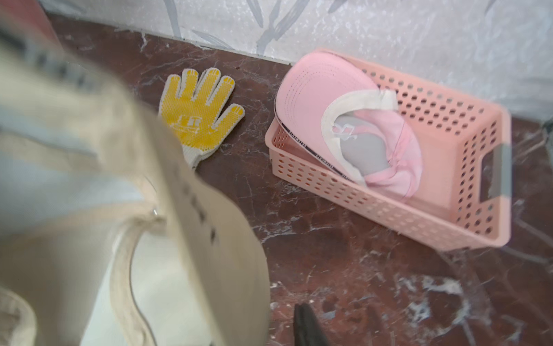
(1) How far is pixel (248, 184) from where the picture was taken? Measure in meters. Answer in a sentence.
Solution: The distance from the camera to pixel (248, 184) is 0.367 m.
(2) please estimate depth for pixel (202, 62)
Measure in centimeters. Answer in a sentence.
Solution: Seen from the camera, pixel (202, 62) lies at a depth of 48.9 cm.
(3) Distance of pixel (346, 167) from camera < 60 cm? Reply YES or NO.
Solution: YES
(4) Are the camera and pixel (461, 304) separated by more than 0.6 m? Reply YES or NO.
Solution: NO
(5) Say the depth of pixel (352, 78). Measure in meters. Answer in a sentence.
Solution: Along the camera's viewing axis, pixel (352, 78) is 0.356 m out.
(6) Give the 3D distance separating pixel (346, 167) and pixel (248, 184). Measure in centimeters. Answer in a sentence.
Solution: The straight-line distance between pixel (346, 167) and pixel (248, 184) is 15.1 cm.
